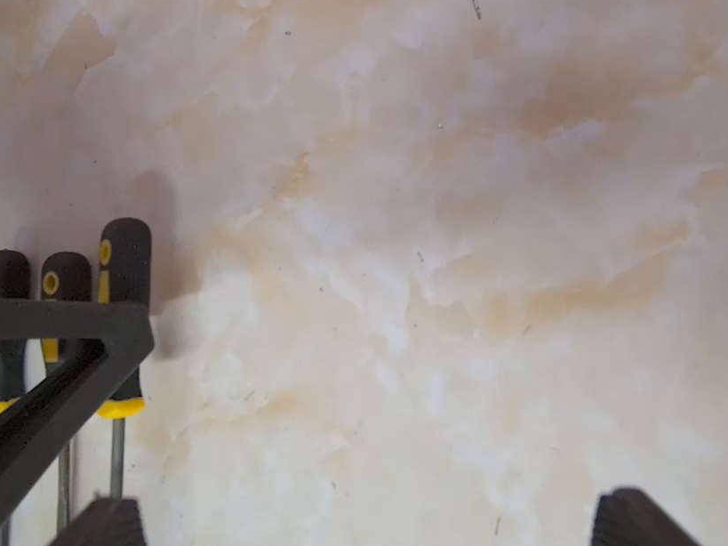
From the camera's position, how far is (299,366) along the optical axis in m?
0.21

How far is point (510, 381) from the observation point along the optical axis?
18.0cm

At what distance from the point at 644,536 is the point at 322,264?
13.4 centimetres

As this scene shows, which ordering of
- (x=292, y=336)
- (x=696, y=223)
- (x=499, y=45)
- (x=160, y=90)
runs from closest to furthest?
1. (x=696, y=223)
2. (x=499, y=45)
3. (x=292, y=336)
4. (x=160, y=90)

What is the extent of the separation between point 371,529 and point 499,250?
90 millimetres

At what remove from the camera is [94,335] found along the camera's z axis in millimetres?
186

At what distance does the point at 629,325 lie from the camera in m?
0.17

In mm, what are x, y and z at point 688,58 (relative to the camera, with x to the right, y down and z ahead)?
(90, -56, 162)

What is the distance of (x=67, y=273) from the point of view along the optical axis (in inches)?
9.14

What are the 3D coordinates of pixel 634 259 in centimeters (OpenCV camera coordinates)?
(7.5, -0.4, 16.7)

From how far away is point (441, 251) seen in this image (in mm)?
188

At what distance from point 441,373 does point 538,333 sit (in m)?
0.03

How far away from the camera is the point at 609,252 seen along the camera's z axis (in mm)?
170

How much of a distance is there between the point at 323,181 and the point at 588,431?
0.11 metres

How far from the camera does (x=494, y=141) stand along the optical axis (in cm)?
18.2

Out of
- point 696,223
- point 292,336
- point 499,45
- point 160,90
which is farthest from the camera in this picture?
point 160,90

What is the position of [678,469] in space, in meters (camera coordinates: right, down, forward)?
(0.082, 0.047, 0.164)

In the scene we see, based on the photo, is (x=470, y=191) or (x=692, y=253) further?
(x=470, y=191)

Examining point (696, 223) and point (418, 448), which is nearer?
point (696, 223)

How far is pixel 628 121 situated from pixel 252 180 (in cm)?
12.6

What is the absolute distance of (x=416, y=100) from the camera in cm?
19.2

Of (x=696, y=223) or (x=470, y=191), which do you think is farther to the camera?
(x=470, y=191)

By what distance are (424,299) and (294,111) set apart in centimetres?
7.8
